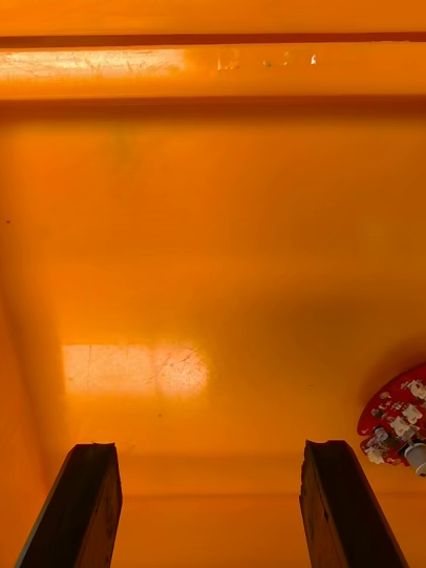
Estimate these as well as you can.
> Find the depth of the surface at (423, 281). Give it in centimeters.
22.6 cm
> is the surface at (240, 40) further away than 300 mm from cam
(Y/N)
N
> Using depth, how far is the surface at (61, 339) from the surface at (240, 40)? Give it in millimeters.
190 mm
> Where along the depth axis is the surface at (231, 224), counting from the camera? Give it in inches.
8.3 in
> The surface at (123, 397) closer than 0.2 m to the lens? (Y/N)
N
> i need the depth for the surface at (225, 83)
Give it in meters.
0.128 m
